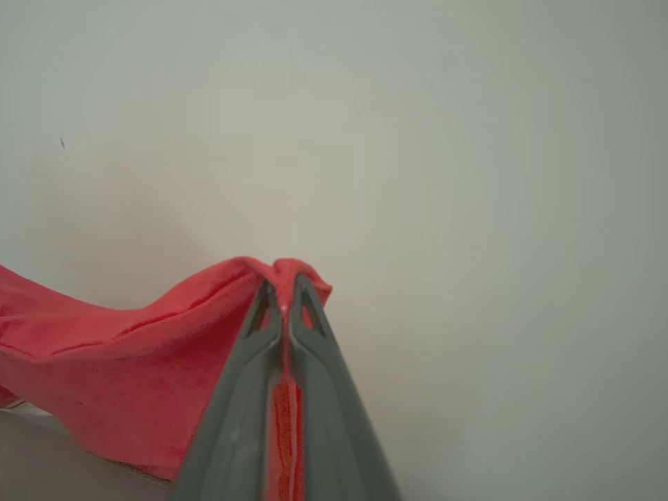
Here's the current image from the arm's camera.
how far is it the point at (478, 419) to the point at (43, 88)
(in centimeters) 58.3
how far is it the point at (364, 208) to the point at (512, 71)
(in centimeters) 13.5
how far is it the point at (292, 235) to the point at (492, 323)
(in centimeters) 17.1
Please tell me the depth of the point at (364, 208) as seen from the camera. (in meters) 0.260
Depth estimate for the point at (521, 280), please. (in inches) 10.5
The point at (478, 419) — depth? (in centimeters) 31.3
